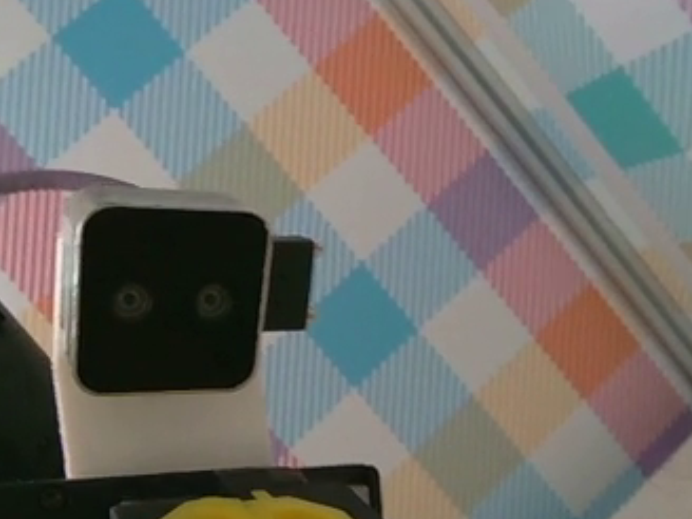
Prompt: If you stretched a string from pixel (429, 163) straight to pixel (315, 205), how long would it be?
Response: About 125 mm apart.

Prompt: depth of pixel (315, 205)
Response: Somewhere near 815 mm.

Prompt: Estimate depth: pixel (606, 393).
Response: 886 mm from the camera.

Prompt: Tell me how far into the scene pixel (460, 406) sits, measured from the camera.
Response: Around 841 mm.

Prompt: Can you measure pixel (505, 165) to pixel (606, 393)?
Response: It's about 260 mm.

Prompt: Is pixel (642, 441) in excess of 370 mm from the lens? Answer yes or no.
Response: Yes.

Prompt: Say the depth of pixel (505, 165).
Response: 870 mm or so.

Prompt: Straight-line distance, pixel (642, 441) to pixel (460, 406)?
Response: ~209 mm

